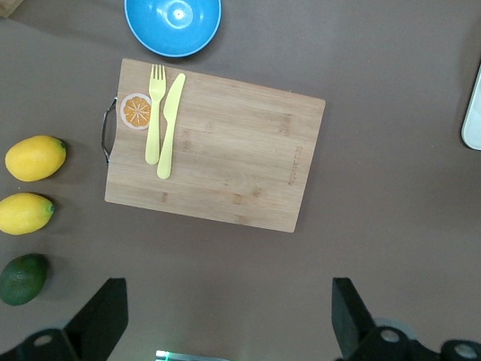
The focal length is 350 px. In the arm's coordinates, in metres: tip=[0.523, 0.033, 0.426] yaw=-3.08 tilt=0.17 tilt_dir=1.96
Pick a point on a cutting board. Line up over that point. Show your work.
Cutting board: at (246, 136)
Going straight down, the gripper lands at: (231, 129)
Offset right in the picture ≈ 0.024 m
Offset up in the picture ≈ -0.014 m
Picture right, in the arm's axes = (cos(yaw), sin(yaw)) = (cos(-3.08), sin(-3.08)) = (-0.998, -0.062)
Picture up, in the arm's axes = (-sin(yaw), cos(yaw)) = (0.062, -0.998)
Move = offset right × picture right + offset up × picture up = 0.024 × (-0.998, -0.062) + (-0.014) × (0.062, -0.998) = (-0.025, 0.012) m
Target = tip + move = (0.523, 0.033) + (-0.025, 0.012) = (0.498, 0.045) m
Length of the move = √((-0.025)² + 0.012²) = 0.028 m
Lined up before the move (within 0.02 m)? 0.028 ≥ 0.02, so no
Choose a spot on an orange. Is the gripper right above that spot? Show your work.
Orange: at (136, 104)
Going straight down, the gripper lands at: (231, 129)
Offset right in the picture ≈ -0.148 m
Offset up in the picture ≈ 0.045 m
Picture right, in the arm's axes = (cos(yaw), sin(yaw)) = (cos(-3.08), sin(-3.08)) = (-0.998, -0.062)
Picture up, in the arm's axes = (-sin(yaw), cos(yaw)) = (0.062, -0.998)
Move = offset right × picture right + offset up × picture up = -0.148 × (-0.998, -0.062) + 0.045 × (0.062, -0.998) = (0.150, -0.036) m
Target = tip + move = (0.523, 0.033) + (0.150, -0.036) = (0.673, -0.003) m
Length of the move = √(0.150² + (-0.036)²) = 0.154 m
Lined up (within 0.02 m)? 0.154 ≥ 0.02, so no
